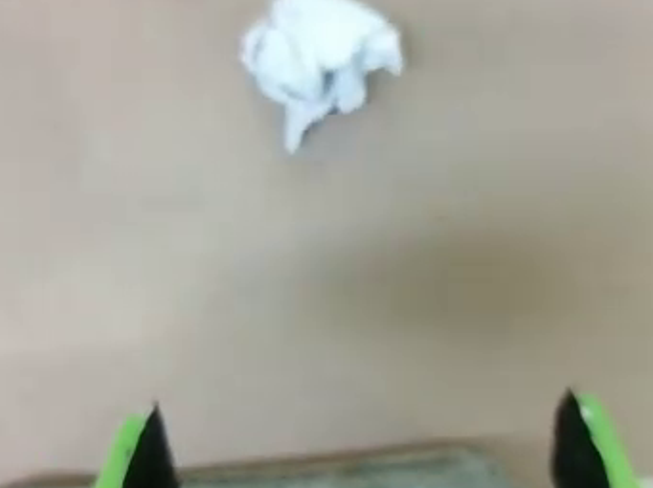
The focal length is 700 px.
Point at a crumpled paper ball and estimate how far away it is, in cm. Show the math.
Location: (322, 58)
Edges: (260, 89), (378, 11)
Apparent size = sqrt((378 - 260)^2 + (89 - 11)^2) = 141 px
Actual size ≈ 5.7 cm
Depth = focal length * actual size / apparent size = 700 * 5.7 / 141 = 28.3 cm
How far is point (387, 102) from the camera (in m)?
0.293
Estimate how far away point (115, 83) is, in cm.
30.3
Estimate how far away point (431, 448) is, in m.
0.307
